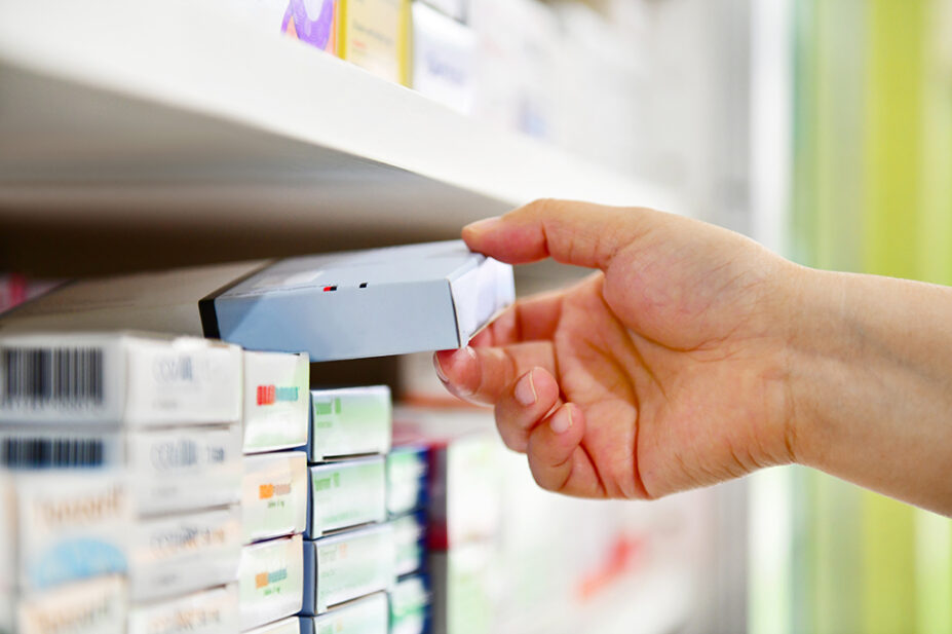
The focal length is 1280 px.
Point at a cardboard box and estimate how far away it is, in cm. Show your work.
Location: (184, 553)
Edge pixels: (128, 574), (240, 531)
Apparent size = sqrt((240 - 128)^2 + (574 - 531)^2) = 120 px
Real size: about 5.0 cm
Distance from the camera = focal length * real size / apparent size = 1280 * 5.0 / 120 = 53.3 cm
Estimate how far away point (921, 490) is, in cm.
74.2
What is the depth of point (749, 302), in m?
0.76
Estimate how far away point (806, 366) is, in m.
0.76
